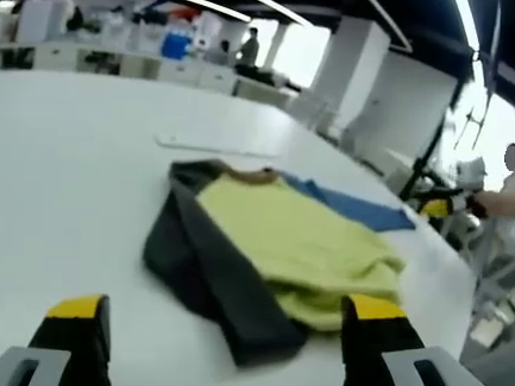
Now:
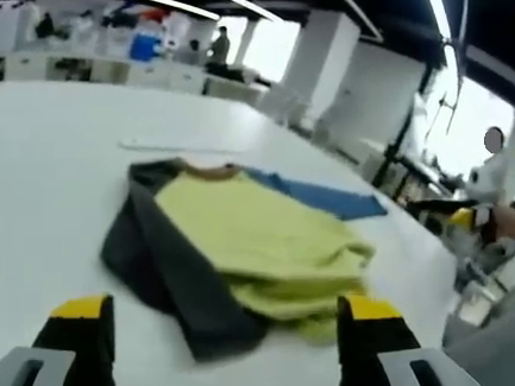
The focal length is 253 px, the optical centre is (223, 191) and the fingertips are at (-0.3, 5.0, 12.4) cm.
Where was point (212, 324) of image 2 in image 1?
[262, 333]
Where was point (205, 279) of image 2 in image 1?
[251, 287]
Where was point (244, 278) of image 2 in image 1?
[285, 286]
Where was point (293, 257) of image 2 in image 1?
[332, 267]
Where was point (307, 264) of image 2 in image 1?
[345, 275]
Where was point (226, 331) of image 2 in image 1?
[273, 340]
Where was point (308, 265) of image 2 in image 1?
[345, 276]
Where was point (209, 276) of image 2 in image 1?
[256, 283]
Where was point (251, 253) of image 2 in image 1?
[292, 261]
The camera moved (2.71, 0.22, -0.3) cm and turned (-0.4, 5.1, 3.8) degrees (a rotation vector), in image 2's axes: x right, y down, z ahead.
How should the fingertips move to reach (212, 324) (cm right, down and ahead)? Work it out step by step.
In image 1: (262, 333)
Lens distortion: too large to triangulate
Estimated depth ≈ 17.3 cm
Right of the camera ≈ -0.9 cm
Down from the camera ≈ 10.1 cm
From the fingertips = (right, down, depth) - fingertips = (-0.9, 10.1, 17.3) - (-0.3, 5.0, 12.4) = (-0.6, 5.1, 4.9) cm
Is that point where the fingertips would close? no
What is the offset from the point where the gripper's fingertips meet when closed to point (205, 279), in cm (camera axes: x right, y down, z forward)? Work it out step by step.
In image 1: (251, 287)
Lens distortion: too large to triangulate
Estimated depth ≈ 20.6 cm
Right of the camera ≈ -1.6 cm
Down from the camera ≈ 7.5 cm
From the fingertips = (right, down, depth) - fingertips = (-1.6, 7.5, 20.6) - (-0.3, 5.0, 12.4) = (-1.3, 2.5, 8.2) cm
Is that point where the fingertips would close? no
